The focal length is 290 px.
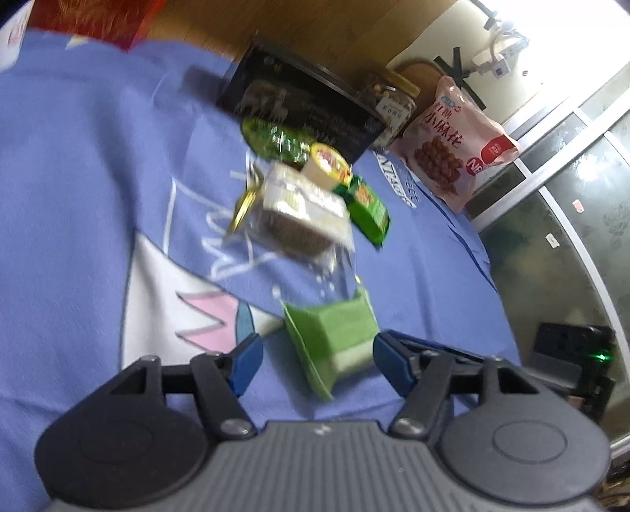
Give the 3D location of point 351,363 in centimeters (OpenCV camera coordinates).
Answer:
(1.7, 5.6, 16.9)

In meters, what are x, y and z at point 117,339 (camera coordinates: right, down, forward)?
(-0.095, 0.032, 0.108)

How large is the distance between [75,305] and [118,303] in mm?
23

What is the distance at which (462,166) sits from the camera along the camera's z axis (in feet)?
1.738

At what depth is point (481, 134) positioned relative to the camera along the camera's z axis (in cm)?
49.9

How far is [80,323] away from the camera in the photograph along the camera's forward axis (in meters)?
0.098

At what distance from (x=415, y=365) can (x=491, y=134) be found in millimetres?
605

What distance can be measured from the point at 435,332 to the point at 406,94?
0.404 meters

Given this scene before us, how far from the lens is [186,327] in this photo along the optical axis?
0.135 metres

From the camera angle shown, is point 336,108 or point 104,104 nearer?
point 104,104

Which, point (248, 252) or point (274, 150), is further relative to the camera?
point (274, 150)

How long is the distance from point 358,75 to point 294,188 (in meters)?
0.419

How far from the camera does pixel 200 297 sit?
15.0 cm

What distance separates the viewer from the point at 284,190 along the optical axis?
0.669 ft

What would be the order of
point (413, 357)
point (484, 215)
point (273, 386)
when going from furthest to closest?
point (484, 215), point (273, 386), point (413, 357)

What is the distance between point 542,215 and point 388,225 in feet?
1.750

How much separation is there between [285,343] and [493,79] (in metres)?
0.748

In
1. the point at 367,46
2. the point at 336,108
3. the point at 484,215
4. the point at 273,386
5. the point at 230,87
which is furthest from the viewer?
the point at 484,215

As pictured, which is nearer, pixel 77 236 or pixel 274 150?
pixel 77 236

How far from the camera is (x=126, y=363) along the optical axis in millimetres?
106

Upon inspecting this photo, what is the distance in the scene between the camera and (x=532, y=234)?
0.586 meters

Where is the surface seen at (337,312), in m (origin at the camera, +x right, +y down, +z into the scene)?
(0.009, 0.027, 0.182)

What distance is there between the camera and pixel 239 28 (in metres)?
0.338
